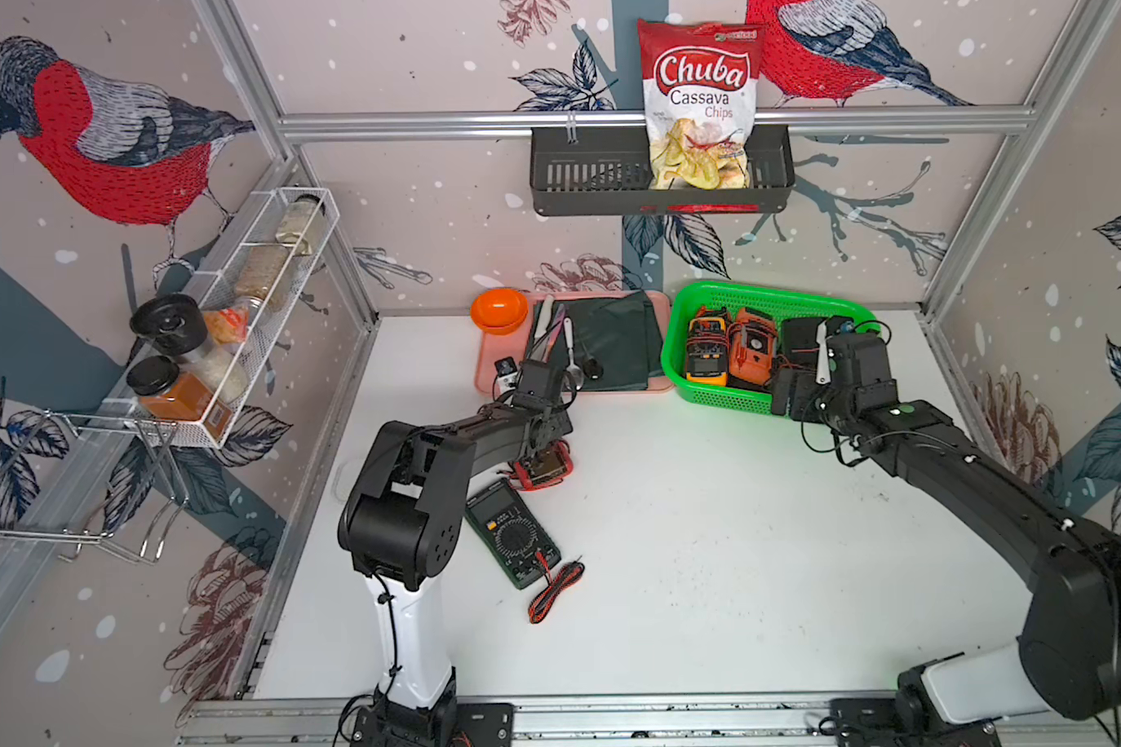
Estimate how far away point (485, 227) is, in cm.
114.1
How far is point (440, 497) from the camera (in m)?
0.53
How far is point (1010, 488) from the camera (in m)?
0.52
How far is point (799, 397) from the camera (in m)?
0.80
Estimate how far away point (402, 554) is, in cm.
52.1
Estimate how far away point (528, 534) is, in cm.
89.7
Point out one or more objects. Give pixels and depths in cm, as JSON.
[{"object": "green-edged black multimeter", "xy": [518, 543], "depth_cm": 88.4}, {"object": "orange bowl", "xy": [495, 311], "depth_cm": 117.2}]
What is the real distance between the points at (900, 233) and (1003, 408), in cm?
37.8
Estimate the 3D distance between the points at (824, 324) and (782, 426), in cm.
28.1
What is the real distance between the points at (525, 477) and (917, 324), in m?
0.85
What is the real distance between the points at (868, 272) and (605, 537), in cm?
77.3
